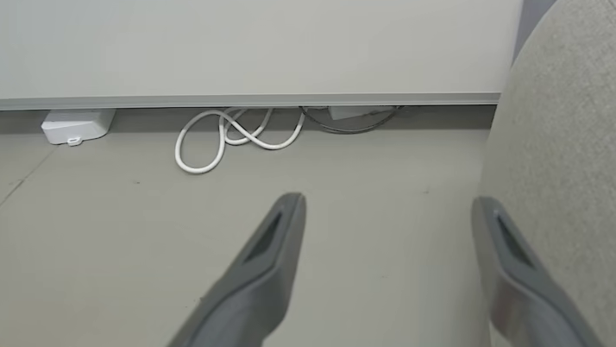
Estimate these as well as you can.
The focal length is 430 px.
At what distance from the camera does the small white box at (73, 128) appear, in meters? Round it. Roughly 0.77 meters.
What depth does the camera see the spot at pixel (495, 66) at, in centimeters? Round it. Looks like 57 centimeters.
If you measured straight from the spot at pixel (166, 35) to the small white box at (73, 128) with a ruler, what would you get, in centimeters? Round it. I get 26 centimeters.
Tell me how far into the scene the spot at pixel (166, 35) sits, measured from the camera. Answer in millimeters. It's roughly 627 millimeters from the lens.
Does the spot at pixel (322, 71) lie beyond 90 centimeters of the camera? No.
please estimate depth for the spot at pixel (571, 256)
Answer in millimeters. The spot at pixel (571, 256) sits about 159 millimeters away.
